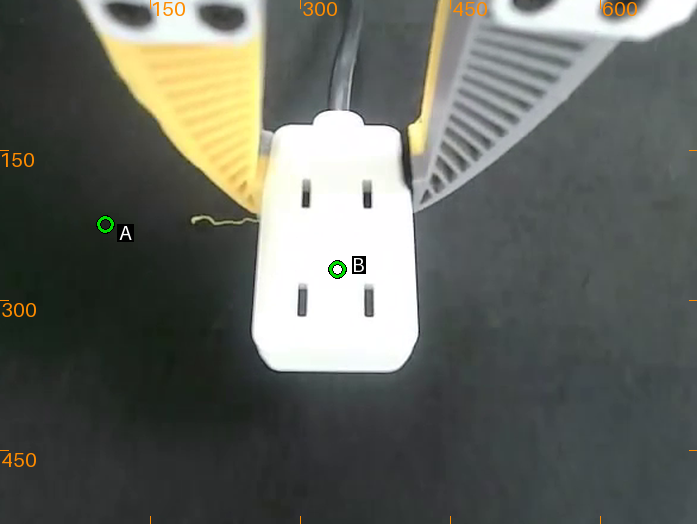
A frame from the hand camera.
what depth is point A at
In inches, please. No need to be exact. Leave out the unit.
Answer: 6
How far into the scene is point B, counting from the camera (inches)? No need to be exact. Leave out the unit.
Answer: 4
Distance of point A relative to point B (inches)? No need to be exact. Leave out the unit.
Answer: 3
